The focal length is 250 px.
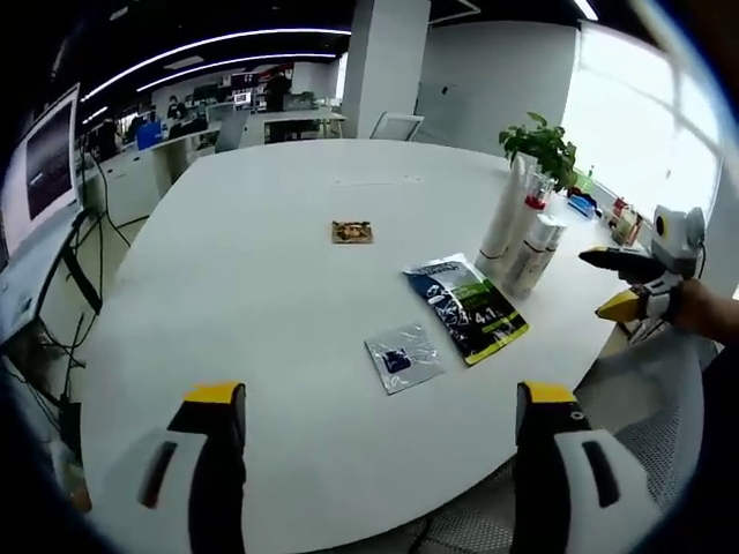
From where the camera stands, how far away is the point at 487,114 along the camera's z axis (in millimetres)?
2192

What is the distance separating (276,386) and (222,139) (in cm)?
215.4

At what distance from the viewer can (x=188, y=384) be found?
0.553ft

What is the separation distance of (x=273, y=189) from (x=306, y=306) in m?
0.359

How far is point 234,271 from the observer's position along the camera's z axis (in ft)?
0.957

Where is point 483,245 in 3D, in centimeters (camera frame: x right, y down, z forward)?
(15.8, -4.5, 32.6)

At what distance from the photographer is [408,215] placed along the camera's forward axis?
45.7cm

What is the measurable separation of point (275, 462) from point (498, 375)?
0.754ft

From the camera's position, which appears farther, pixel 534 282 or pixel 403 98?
pixel 403 98

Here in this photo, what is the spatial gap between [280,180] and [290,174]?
0.158 ft

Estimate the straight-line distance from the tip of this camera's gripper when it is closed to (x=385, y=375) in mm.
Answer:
100

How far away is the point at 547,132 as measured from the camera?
26.74 inches

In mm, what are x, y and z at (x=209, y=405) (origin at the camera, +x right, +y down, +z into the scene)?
(-63, 50, 68)

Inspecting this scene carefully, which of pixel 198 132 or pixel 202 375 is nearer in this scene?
pixel 202 375

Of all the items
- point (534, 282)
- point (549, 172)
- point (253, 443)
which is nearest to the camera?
point (253, 443)

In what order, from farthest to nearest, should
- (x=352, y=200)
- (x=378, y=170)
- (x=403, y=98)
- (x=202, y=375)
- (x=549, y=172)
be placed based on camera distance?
1. (x=403, y=98)
2. (x=549, y=172)
3. (x=378, y=170)
4. (x=352, y=200)
5. (x=202, y=375)

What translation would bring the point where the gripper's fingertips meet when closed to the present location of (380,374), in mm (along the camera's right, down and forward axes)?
(8, 41, 91)

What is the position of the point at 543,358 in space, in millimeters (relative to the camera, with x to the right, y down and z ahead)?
(211, 102, 238)

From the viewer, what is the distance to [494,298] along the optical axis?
301 millimetres

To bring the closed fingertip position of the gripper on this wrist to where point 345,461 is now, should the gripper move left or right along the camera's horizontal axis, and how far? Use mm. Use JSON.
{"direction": "left", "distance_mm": 20}

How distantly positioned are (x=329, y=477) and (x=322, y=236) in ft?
1.064

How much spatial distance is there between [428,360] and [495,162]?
52.83 inches

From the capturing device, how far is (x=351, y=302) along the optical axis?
0.278m

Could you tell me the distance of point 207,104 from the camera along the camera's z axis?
9.401 ft

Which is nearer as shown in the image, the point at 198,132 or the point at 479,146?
the point at 198,132

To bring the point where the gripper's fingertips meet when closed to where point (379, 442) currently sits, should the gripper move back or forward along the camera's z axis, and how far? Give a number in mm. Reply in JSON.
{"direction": "forward", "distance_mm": 42}

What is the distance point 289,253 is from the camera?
1.090 ft
